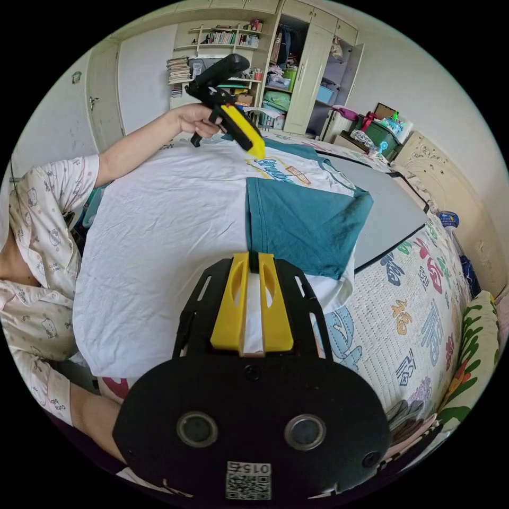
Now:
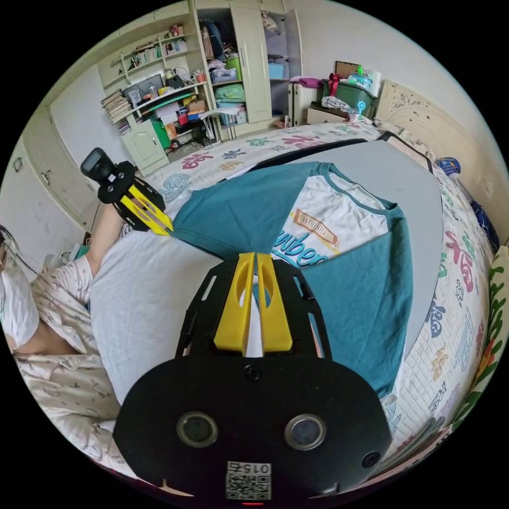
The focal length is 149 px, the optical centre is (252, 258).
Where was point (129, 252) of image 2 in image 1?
[164, 156]
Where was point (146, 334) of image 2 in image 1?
[158, 187]
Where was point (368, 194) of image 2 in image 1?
[346, 179]
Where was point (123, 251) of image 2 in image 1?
[160, 155]
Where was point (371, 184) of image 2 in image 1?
[353, 180]
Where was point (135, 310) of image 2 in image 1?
[156, 178]
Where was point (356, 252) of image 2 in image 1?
[321, 191]
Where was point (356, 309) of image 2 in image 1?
[312, 209]
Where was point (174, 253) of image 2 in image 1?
[201, 159]
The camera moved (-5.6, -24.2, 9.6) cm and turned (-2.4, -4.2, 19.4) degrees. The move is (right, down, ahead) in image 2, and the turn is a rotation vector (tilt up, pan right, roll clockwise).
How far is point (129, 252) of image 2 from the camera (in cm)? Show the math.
Match in image 1: (164, 156)
Lens distortion: too large to triangulate
Depth by eye ≈ 31.7 cm
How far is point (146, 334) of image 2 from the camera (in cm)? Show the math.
Match in image 1: (158, 187)
Lens distortion: too large to triangulate
Depth by eye ≈ 21.2 cm
